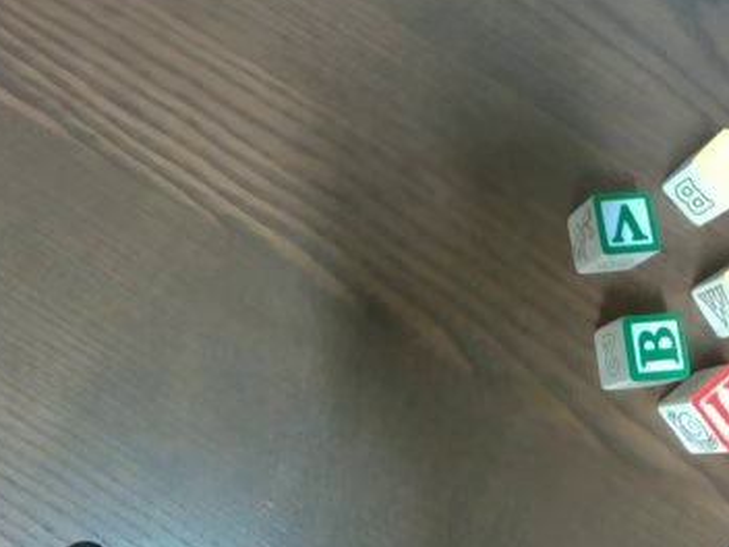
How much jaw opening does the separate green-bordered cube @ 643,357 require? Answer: Around 4.0 centimetres across.
